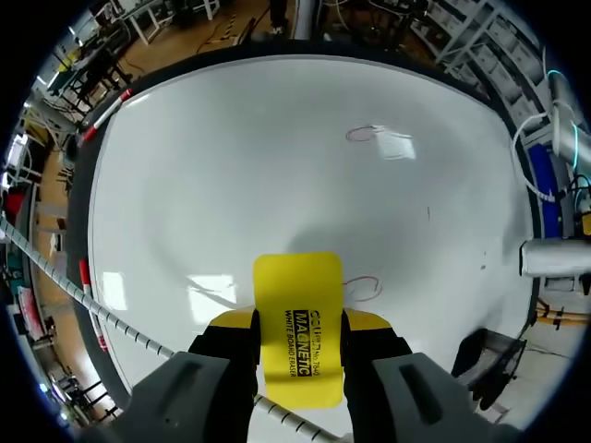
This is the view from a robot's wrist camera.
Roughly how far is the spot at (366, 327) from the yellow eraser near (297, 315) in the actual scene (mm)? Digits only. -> 35
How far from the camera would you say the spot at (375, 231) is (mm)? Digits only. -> 177
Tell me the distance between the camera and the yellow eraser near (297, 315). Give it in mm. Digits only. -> 92
